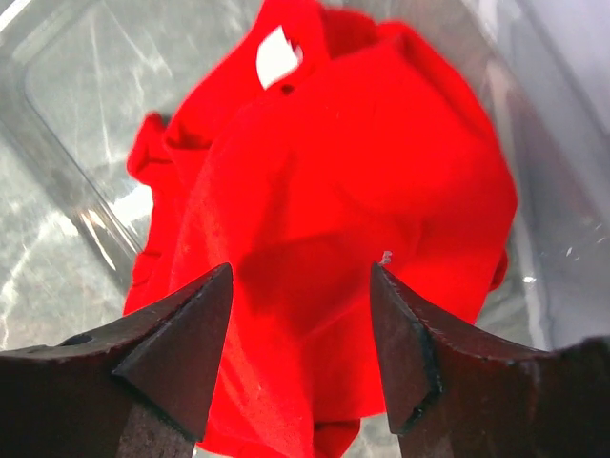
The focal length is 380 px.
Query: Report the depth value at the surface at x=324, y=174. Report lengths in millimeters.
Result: The camera is 164 millimeters from the surface at x=324, y=174.
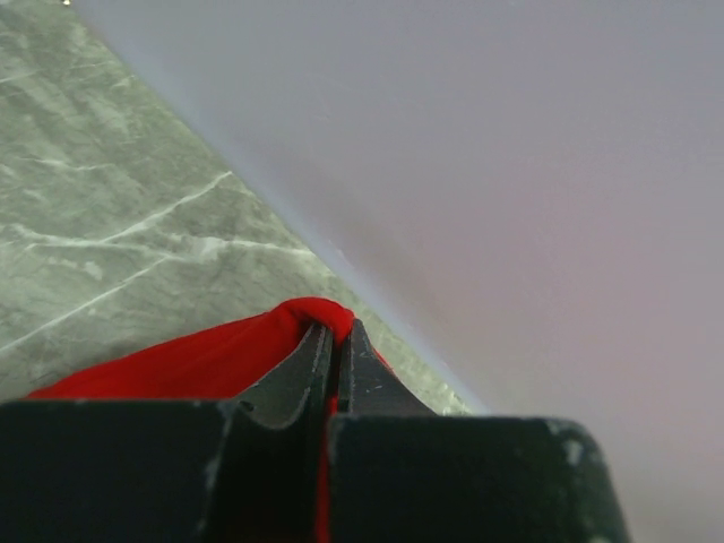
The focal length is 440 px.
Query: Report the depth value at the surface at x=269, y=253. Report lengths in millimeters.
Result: The camera is 256 millimeters from the surface at x=269, y=253.
